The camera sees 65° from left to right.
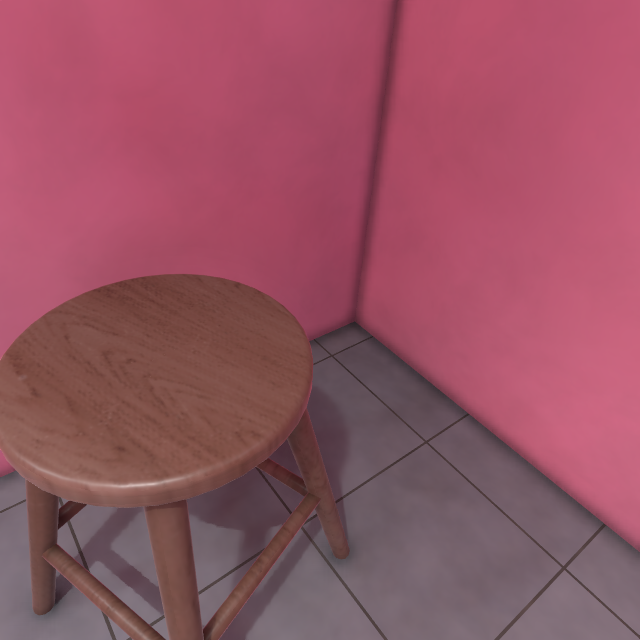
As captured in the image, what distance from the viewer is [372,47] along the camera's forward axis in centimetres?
86.1

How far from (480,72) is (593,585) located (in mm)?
812

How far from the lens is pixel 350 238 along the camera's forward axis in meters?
1.09

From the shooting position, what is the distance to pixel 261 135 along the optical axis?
819 millimetres

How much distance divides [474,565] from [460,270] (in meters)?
0.50

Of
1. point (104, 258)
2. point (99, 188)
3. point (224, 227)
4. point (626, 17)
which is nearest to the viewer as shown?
point (626, 17)

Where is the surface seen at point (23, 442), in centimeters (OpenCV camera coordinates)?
(-23.0, 9.5, 38.7)

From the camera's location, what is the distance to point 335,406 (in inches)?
40.74

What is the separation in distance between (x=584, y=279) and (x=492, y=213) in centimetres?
18.2

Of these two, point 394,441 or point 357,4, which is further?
point 394,441

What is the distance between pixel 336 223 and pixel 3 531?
795 millimetres

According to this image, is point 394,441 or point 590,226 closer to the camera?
point 590,226

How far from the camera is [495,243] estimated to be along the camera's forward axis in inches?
33.33

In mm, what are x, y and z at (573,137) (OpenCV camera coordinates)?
(349, -251, 686)

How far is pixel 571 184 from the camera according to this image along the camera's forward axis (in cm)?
71.0

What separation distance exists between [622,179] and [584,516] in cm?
57.2

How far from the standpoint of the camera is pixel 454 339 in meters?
1.00

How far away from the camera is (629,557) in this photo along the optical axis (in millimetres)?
815

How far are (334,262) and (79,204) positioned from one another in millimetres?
544

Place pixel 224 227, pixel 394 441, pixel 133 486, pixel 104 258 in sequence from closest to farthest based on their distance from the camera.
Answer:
pixel 133 486 < pixel 104 258 < pixel 224 227 < pixel 394 441

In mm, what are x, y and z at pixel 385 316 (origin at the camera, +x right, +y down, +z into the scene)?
(152, -8, 1157)

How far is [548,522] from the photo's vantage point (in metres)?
0.86
